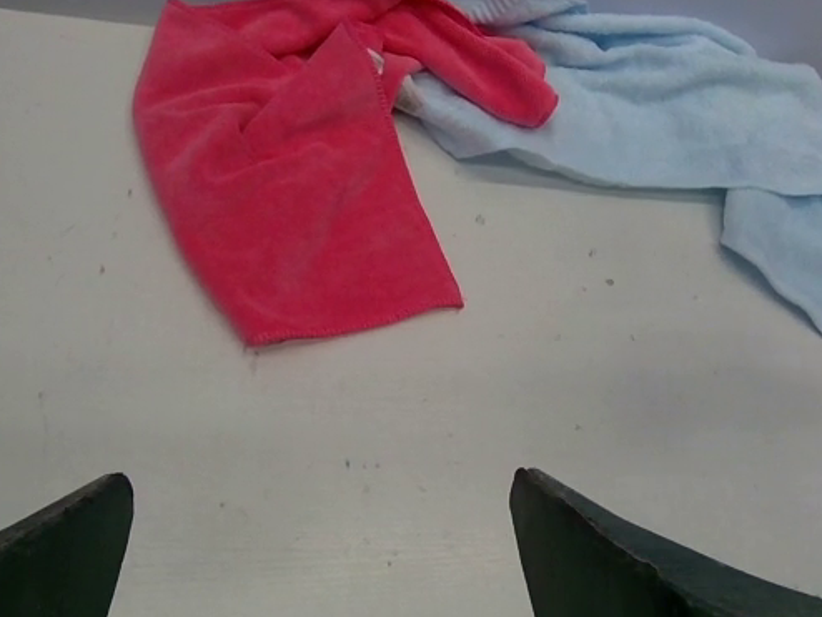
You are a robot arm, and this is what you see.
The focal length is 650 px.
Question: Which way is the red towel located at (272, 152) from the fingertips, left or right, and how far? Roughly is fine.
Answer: left by 50 mm

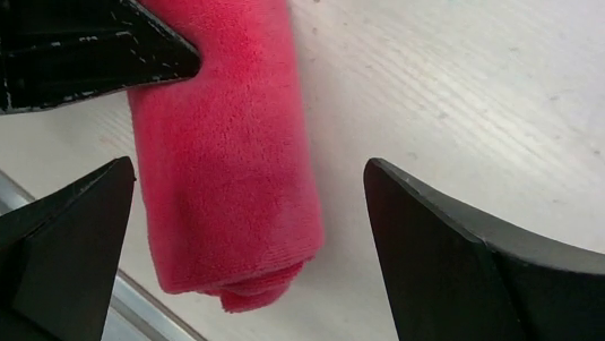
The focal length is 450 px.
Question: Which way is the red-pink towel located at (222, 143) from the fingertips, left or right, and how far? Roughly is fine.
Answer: left by 11 mm

